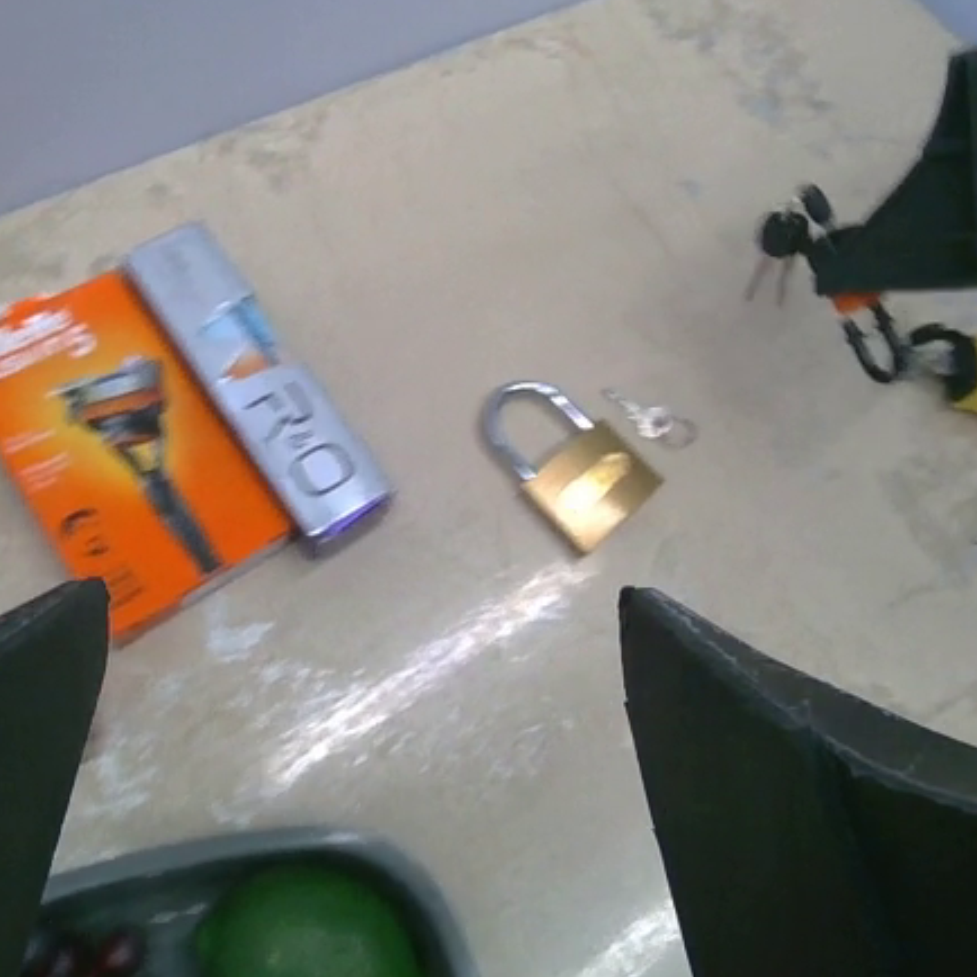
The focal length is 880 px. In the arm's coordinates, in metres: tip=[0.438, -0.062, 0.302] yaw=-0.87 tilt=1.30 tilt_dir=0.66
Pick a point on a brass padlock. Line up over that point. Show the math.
Brass padlock: pixel (590, 482)
Spot straight below the gripper: (306, 786)
Gap right in the picture ≈ 0.146 m
Gap up in the picture ≈ 0.154 m
Picture right, in the arm's axes = (cos(yaw), sin(yaw)) = (cos(-0.87), sin(-0.87)) = (0.645, -0.764)
Picture up, in the arm's axes = (-sin(yaw), cos(yaw)) = (0.764, 0.645)
Move = gap right × picture right + gap up × picture up = 0.146 × (0.645, -0.764) + 0.154 × (0.764, 0.645) = (0.212, -0.012) m
Goal = tip + move = (0.438, -0.062) + (0.212, -0.012) = (0.650, -0.074) m
Length of the move = √(0.212² + (-0.012)²) = 0.212 m
Already lined up (within 0.02 m)? 0.212 ≥ 0.02, so no
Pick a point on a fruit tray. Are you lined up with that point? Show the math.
Fruit tray: pixel (160, 892)
Spot straight below the gripper: (306, 786)
Gap right in the picture ≈ -0.057 m
Gap up in the picture ≈ -0.045 m
Picture right, in the arm's axes = (cos(yaw), sin(yaw)) = (cos(-0.87), sin(-0.87)) = (0.645, -0.764)
Picture up, in the arm's axes = (-sin(yaw), cos(yaw)) = (0.764, 0.645)
Move = gap right × picture right + gap up × picture up = -0.057 × (0.645, -0.764) + (-0.045) × (0.764, 0.645) = (-0.071, 0.015) m
Goal = tip + move = (0.438, -0.062) + (-0.071, 0.015) = (0.367, -0.047) m
Length of the move = √((-0.071)² + 0.015²) = 0.073 m
Lined up (within 0.02 m)? 0.073 ≥ 0.02, so no
